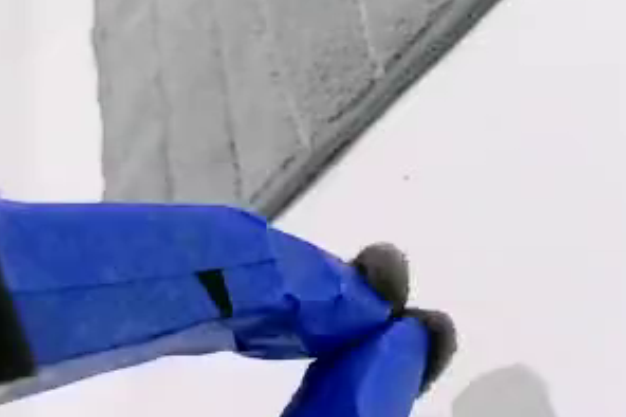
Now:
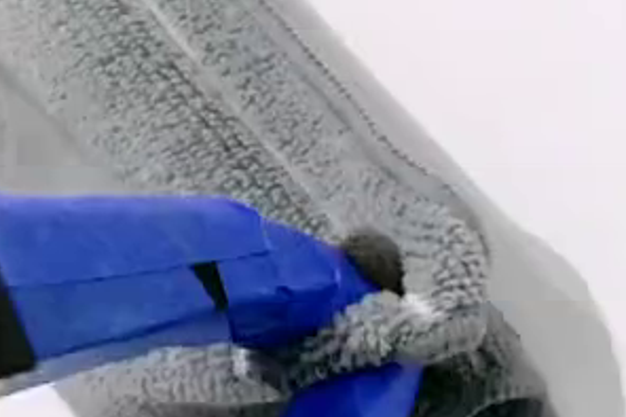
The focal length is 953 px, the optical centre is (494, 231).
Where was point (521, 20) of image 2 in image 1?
out of view
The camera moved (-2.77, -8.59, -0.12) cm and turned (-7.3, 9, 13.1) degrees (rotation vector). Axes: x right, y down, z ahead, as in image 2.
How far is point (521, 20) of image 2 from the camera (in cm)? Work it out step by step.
Match in image 1: out of view, so can't triangulate
Depth: about 12.9 cm
